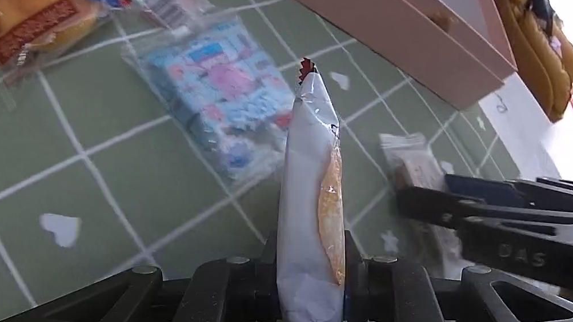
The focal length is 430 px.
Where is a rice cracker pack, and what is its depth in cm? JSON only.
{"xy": [311, 211], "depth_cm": 10.0}
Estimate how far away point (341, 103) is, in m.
0.284
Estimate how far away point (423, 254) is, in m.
0.257
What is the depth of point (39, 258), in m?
0.137
